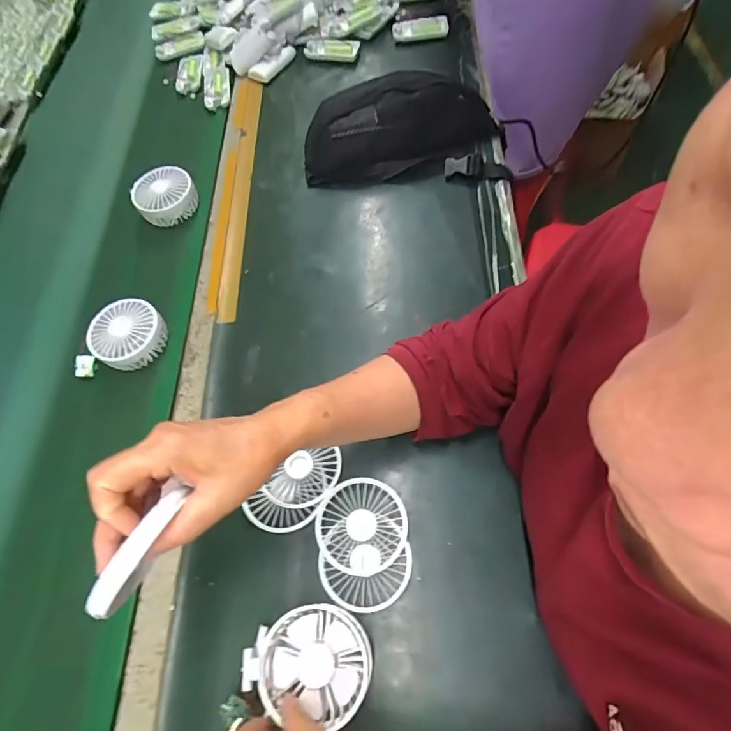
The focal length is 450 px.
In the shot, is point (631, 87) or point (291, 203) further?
point (631, 87)

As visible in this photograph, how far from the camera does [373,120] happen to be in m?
0.62

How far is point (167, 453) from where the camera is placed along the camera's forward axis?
27.2cm

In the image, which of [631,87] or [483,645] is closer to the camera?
[483,645]

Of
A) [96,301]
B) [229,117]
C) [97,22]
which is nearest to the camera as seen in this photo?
[96,301]

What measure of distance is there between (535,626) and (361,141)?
2.027 ft

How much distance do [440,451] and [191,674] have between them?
31.9cm

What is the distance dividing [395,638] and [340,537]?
0.10 meters

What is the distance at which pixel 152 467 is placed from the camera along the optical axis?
27.1cm

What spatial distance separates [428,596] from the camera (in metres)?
0.42

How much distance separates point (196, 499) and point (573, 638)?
275 mm

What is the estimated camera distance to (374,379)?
38.7 centimetres

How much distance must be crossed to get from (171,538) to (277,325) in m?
0.34

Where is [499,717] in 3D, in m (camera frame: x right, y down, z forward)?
(0.116, 0.303, 0.384)

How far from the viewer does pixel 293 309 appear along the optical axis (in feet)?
1.93

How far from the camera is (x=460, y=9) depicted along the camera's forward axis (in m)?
0.81

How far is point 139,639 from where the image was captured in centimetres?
42.9

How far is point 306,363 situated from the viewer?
0.56 m

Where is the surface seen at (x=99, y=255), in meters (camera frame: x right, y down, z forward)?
(-0.362, -0.150, 0.606)

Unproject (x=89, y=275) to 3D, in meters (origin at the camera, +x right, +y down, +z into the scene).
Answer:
(-0.371, -0.121, 0.599)

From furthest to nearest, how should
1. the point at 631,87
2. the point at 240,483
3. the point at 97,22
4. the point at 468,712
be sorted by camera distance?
the point at 631,87 > the point at 97,22 > the point at 468,712 > the point at 240,483

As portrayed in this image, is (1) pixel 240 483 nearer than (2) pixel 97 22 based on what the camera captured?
Yes

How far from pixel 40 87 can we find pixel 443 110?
72.7cm
